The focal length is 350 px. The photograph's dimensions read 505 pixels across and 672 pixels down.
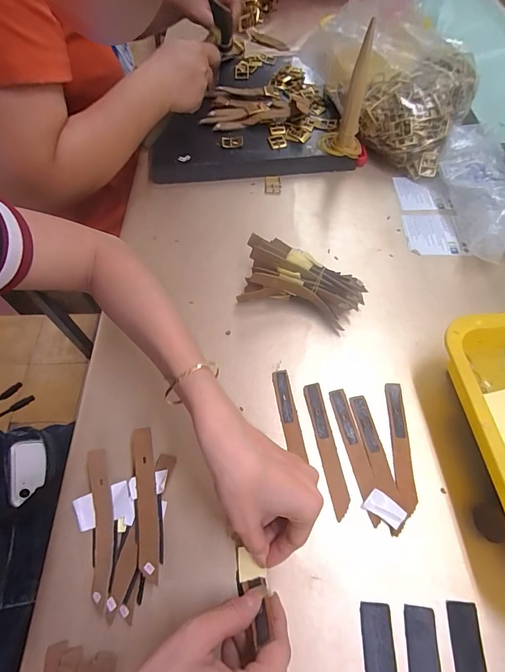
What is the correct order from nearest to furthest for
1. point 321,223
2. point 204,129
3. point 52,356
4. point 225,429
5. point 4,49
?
point 225,429 < point 4,49 < point 321,223 < point 204,129 < point 52,356

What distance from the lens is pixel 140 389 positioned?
1.228ft

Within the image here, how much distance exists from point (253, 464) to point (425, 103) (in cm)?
52.2

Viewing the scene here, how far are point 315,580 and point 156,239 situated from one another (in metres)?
0.417

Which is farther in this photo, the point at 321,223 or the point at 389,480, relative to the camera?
the point at 321,223

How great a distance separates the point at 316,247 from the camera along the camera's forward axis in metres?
0.461

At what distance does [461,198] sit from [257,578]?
1.617 feet

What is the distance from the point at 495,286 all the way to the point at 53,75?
55.7 cm

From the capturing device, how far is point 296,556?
293 mm

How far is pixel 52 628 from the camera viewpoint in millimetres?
272

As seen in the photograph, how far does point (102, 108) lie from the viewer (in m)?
0.419

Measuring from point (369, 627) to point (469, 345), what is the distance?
0.880ft

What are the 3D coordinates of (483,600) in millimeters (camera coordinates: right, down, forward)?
(186, 214, 279)

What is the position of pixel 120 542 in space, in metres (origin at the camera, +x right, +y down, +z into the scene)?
(-0.113, 0.178, 0.298)

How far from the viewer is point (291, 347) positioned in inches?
15.21

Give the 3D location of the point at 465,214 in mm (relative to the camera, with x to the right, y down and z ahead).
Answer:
(276, -158, 447)

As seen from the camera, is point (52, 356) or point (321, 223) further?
point (52, 356)

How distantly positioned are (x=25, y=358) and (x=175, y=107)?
3.406ft

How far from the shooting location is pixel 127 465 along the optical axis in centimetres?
33.8

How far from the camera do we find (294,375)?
1.214 ft

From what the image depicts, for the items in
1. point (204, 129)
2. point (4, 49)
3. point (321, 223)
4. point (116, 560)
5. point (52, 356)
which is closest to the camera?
point (116, 560)

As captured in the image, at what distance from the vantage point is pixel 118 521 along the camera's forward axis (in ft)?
0.998
